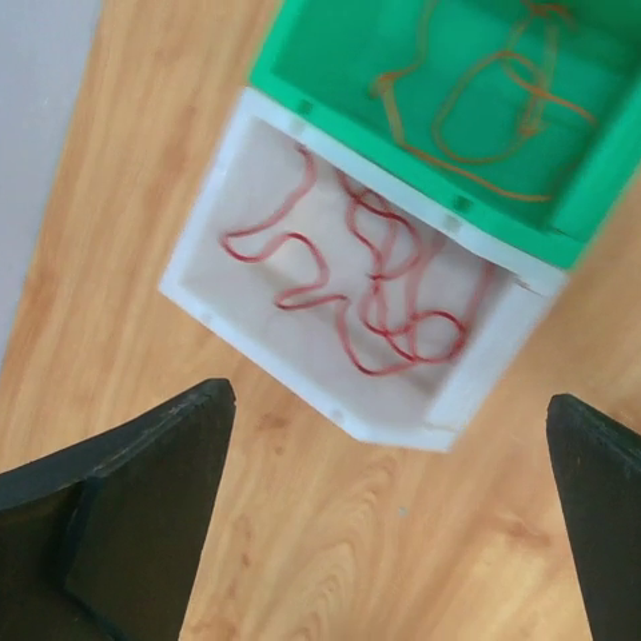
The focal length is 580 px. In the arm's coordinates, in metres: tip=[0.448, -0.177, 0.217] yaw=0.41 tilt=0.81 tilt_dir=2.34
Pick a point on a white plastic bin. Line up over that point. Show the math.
White plastic bin: at (410, 407)
Spot straight below the gripper: (499, 326)
Offset right in the image ≈ -0.049 m
Offset up in the image ≈ -0.050 m
Image right, in the arm's axes = (cos(yaw), sin(yaw)) = (cos(0.41), sin(0.41)) = (0.917, 0.399)
Image up, in the arm's axes = (-sin(yaw), cos(yaw)) = (-0.399, 0.917)
Move = offset right × image right + offset up × image up = -0.049 × (0.917, 0.399) + (-0.050) × (-0.399, 0.917) = (-0.025, -0.065) m
Target = tip + move = (0.448, -0.177) + (-0.025, -0.065) = (0.423, -0.242) m
Distance to move = √((-0.025)² + (-0.065)²) = 0.070 m
Lined up already (within 0.02 m)? 0.070 ≥ 0.02, so no
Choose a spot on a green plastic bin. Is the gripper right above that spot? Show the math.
Green plastic bin: at (637, 47)
Spot straight below the gripper: (499, 326)
Offset right in the image ≈ 0.058 m
Offset up in the image ≈ 0.138 m
Image right, in the arm's axes = (cos(yaw), sin(yaw)) = (cos(0.41), sin(0.41)) = (0.917, 0.399)
Image up, in the arm's axes = (-sin(yaw), cos(yaw)) = (-0.399, 0.917)
Move = offset right × image right + offset up × image up = 0.058 × (0.917, 0.399) + 0.138 × (-0.399, 0.917) = (-0.002, 0.150) m
Target = tip + move = (0.448, -0.177) + (-0.002, 0.150) = (0.446, -0.027) m
Distance to move = √((-0.002)² + 0.150²) = 0.150 m
Lined up (within 0.02 m)? 0.150 ≥ 0.02, so no
